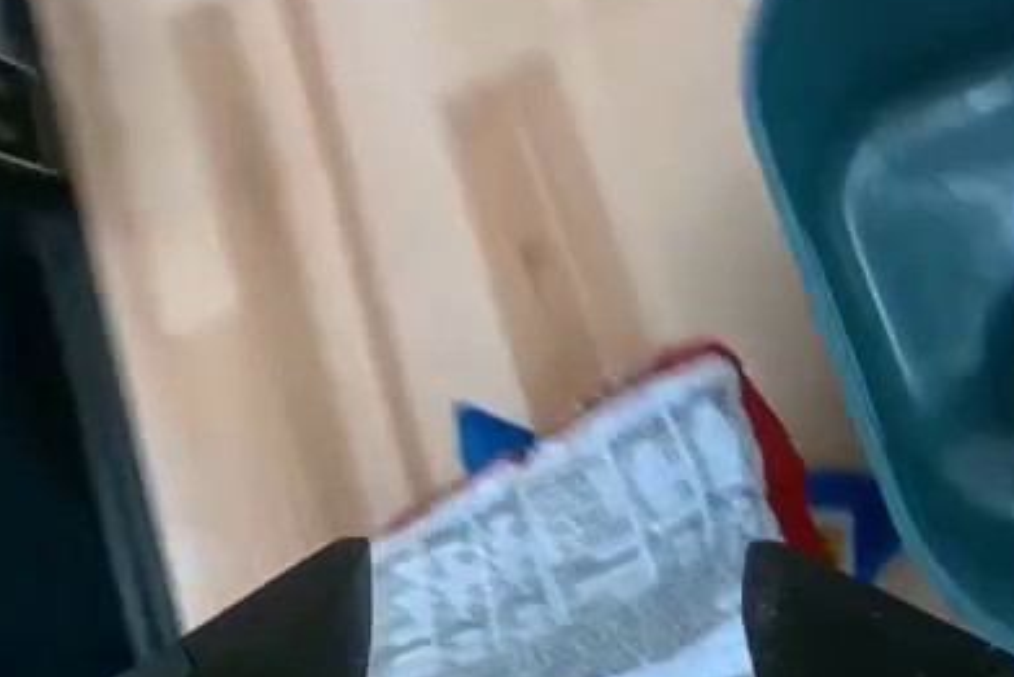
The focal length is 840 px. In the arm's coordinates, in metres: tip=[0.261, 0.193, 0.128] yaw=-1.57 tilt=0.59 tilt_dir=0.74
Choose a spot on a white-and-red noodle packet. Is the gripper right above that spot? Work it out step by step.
White-and-red noodle packet: at (566, 608)
Spot straight below the gripper: (669, 541)
Offset right in the image ~ -0.024 m
Offset up in the image ~ -0.015 m
Image right, in the arm's axes = (cos(yaw), sin(yaw)) = (cos(-1.57), sin(-1.57)) = (0.001, -1.000)
Image up, in the arm's axes = (-sin(yaw), cos(yaw)) = (1.000, 0.001)
Move = offset right * image right + offset up * image up = -0.024 * (0.001, -1.000) + (-0.015) * (1.000, 0.001) = (-0.015, 0.024) m
New position = tip + move = (0.261, 0.193) + (-0.015, 0.024) = (0.246, 0.217) m
Distance to move = sqrt((-0.015)**2 + 0.024**2) = 0.028 m
Lined up (within 0.02 m)? 0.028 >= 0.02, so no
